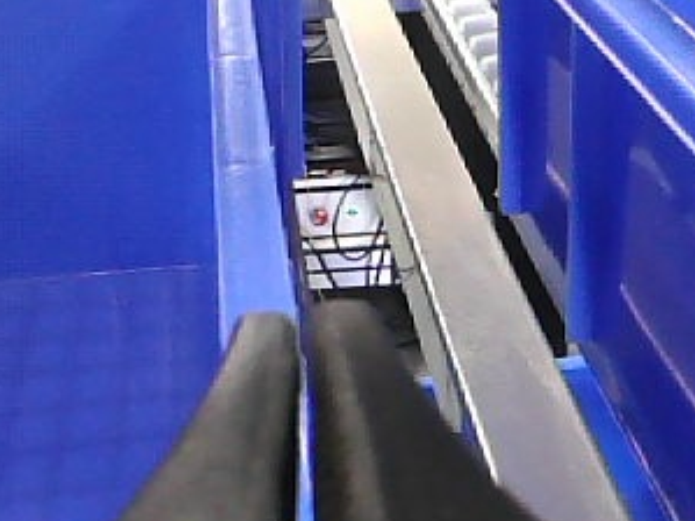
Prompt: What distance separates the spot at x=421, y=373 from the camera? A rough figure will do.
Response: 56 centimeters

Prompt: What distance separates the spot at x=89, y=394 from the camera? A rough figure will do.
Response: 44 centimeters

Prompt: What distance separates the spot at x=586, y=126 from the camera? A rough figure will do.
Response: 41 centimeters

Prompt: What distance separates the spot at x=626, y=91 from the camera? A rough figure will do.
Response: 37 centimeters

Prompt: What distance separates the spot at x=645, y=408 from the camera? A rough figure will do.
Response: 40 centimeters

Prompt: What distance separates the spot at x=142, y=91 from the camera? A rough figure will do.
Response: 46 centimeters

